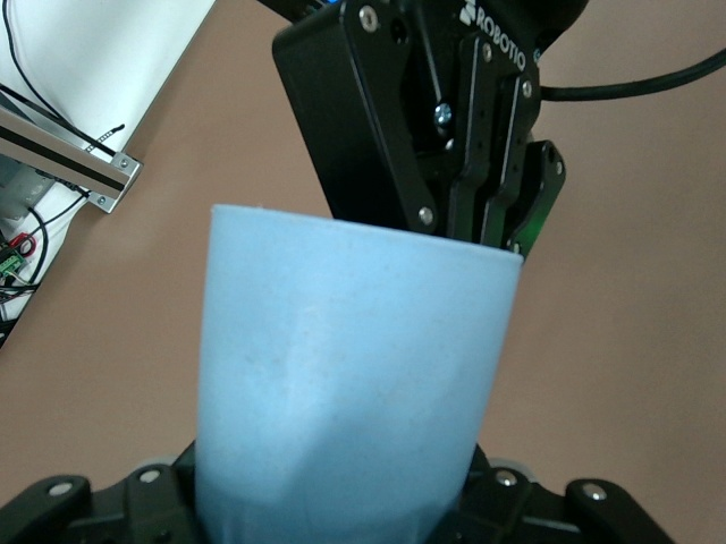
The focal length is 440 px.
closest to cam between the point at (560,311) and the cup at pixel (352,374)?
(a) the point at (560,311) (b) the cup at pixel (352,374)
(b) the cup at pixel (352,374)
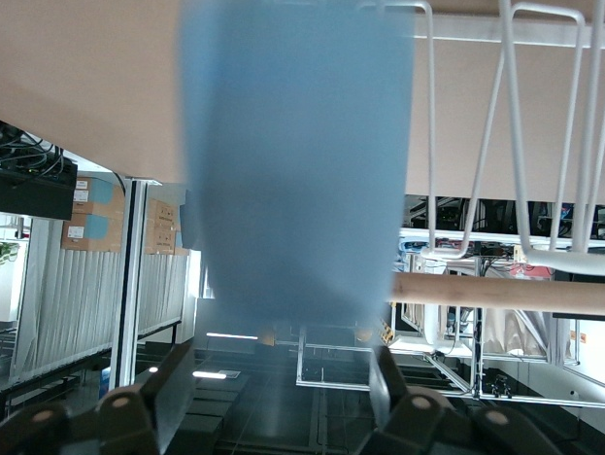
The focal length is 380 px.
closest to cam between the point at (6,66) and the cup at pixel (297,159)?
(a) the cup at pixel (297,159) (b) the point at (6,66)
(a) the cup at pixel (297,159)
